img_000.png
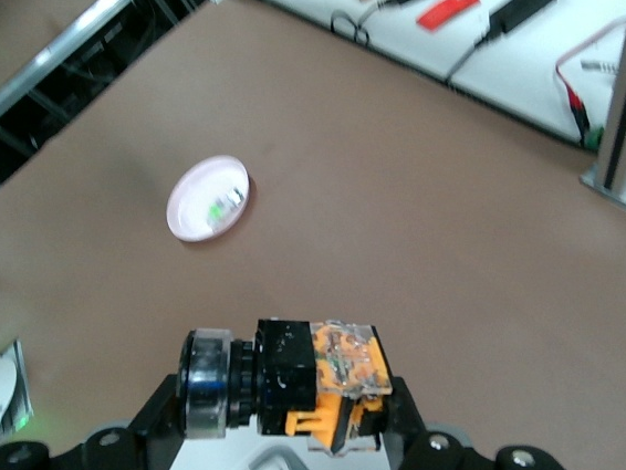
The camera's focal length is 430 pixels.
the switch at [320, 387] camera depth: 5 inches.
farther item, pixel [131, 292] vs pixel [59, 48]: Pixel [59, 48].
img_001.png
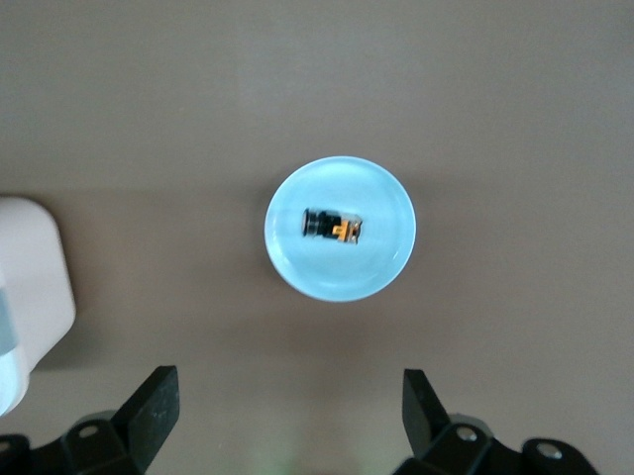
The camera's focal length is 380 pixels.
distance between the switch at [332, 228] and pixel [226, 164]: 6 inches.
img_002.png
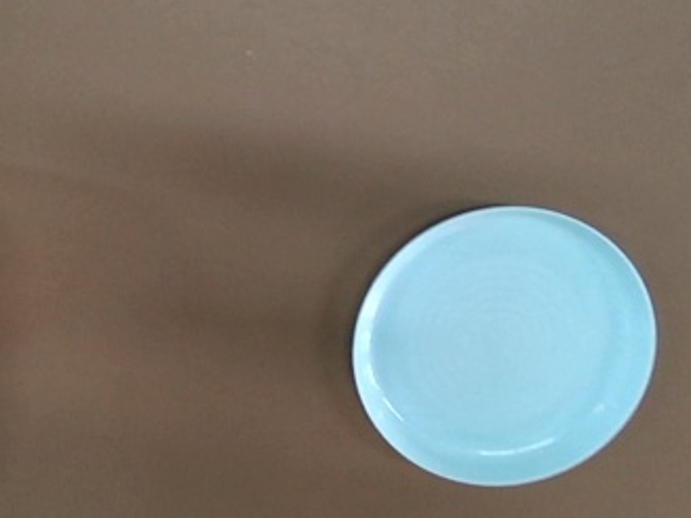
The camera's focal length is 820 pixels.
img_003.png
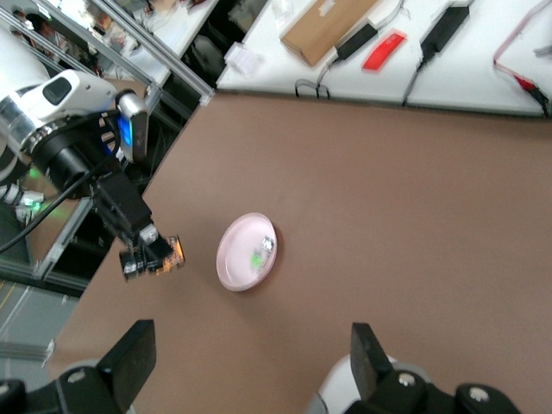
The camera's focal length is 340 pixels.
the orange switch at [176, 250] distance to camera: 19 inches.
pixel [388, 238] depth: 23 inches.
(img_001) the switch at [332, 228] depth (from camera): 18 inches.
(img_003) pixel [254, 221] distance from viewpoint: 31 inches.
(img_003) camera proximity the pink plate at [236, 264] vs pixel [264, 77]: The pink plate at [236, 264].
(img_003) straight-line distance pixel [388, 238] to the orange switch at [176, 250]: 14 inches.
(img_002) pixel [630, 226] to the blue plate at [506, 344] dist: 4 inches.
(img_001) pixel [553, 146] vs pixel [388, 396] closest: Pixel [553, 146].
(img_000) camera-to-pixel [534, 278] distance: 21 inches.
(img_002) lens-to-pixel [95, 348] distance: 20 inches.
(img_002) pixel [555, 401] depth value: 21 inches.
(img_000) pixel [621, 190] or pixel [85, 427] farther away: Pixel [85, 427].
